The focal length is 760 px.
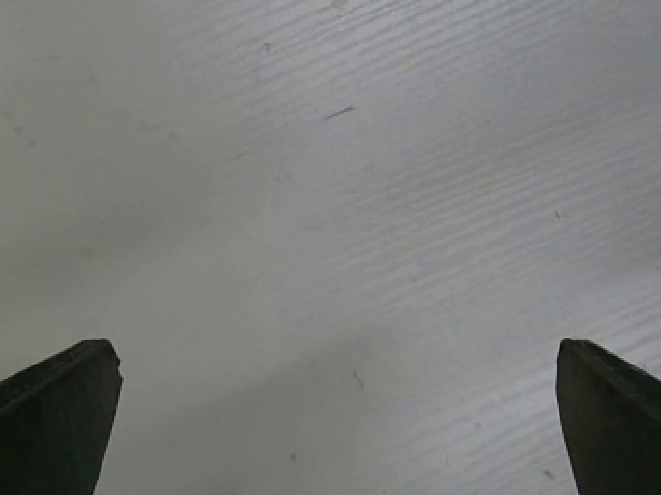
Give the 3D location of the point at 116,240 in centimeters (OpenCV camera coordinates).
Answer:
(-6.5, -0.2, 23.5)

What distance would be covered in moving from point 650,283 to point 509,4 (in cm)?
10.8

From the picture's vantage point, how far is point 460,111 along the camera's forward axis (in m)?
0.245

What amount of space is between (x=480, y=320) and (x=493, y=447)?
0.153 ft

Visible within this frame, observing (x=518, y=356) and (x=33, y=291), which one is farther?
(x=518, y=356)

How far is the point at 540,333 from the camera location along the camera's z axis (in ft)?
0.847

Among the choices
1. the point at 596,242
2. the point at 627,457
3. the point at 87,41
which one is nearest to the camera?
the point at 627,457

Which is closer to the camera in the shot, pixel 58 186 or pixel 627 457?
pixel 627 457

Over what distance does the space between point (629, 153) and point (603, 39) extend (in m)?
0.039

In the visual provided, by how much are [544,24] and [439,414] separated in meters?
0.134

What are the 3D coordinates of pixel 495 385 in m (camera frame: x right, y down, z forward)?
(0.057, 0.048, 0.258)

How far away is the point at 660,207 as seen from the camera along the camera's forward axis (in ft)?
0.848

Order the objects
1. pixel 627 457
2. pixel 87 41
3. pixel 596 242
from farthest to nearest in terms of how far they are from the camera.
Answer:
pixel 596 242 > pixel 87 41 > pixel 627 457

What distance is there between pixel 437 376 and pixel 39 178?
141 mm

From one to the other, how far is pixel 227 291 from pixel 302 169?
4.5cm

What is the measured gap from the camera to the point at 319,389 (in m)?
0.250

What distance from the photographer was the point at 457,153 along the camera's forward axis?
0.808 feet

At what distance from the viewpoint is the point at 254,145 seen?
0.237 metres

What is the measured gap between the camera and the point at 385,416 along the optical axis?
25.4cm

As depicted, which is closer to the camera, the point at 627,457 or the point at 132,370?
the point at 627,457

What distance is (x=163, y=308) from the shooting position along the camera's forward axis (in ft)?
0.786

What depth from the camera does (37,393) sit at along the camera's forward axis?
0.118 meters

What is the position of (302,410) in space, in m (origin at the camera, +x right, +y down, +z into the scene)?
(-0.009, 0.054, 0.250)
